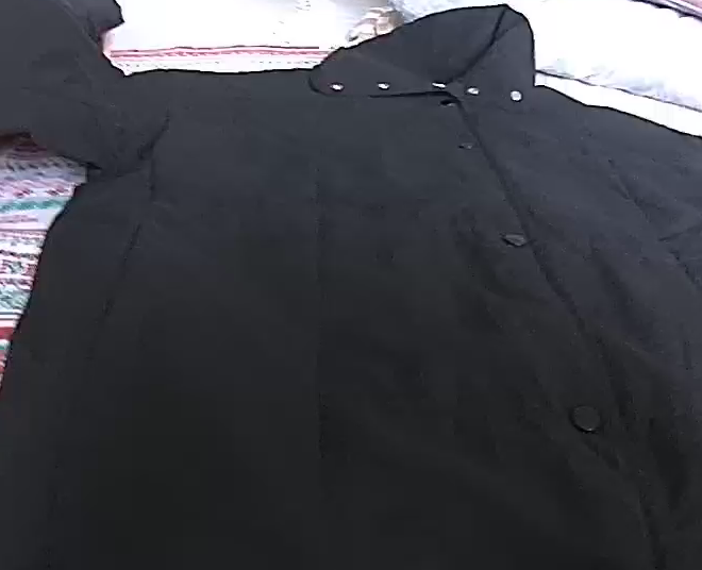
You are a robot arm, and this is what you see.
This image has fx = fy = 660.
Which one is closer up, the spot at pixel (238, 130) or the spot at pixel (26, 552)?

spot at pixel (26, 552)

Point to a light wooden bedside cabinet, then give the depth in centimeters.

No light wooden bedside cabinet in this image

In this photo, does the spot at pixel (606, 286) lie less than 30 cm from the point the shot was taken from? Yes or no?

No

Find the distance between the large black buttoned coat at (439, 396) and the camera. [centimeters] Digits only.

27.8

